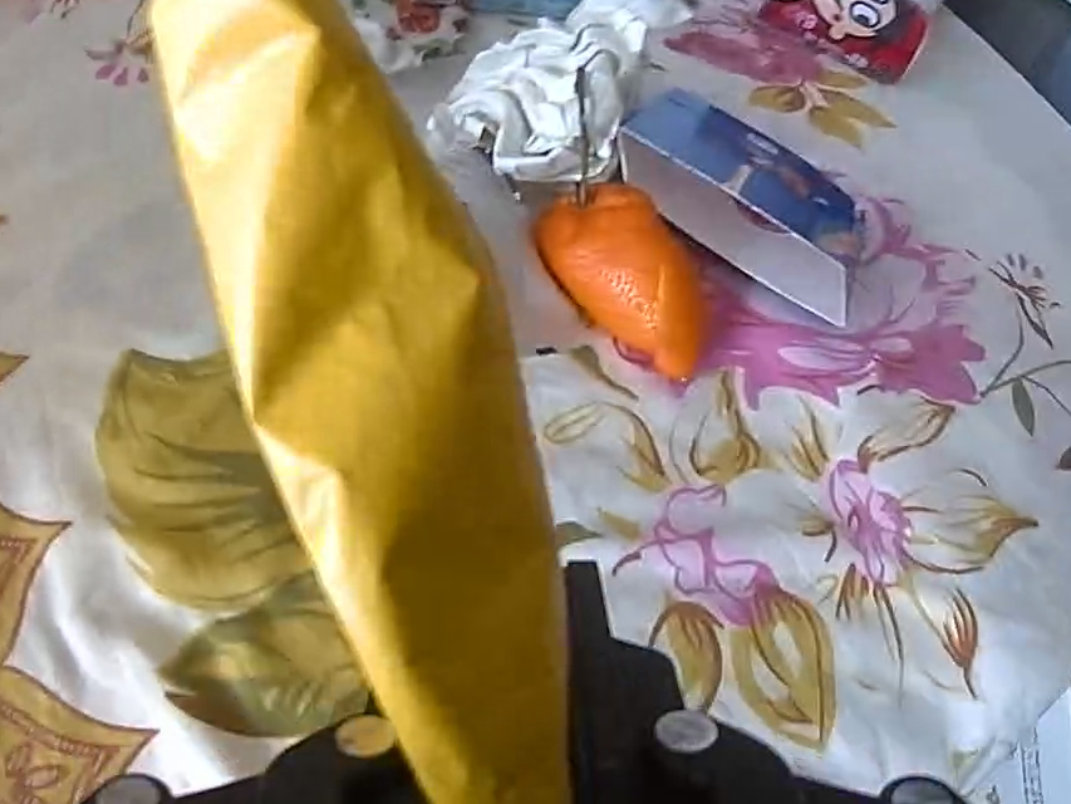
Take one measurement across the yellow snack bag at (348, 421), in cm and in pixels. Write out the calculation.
Actual size ≈ 2.3 cm
Edges: (256, 448), (518, 373)
Size in pixels = √((518 - 256)² + (448 - 373)²) = 273 px
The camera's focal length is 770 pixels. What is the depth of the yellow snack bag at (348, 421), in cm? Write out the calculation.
Depth = focal length · actual size / size in pixels = 770 · 2.3 / 273 = 6.5 cm
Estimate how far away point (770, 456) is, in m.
0.239
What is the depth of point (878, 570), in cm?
22.3
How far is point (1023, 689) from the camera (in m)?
0.208
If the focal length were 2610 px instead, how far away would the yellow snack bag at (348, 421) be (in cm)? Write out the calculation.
Depth = focal length · actual size / size in pixels = 2610 · 2.3 / 273 = 22.0 cm
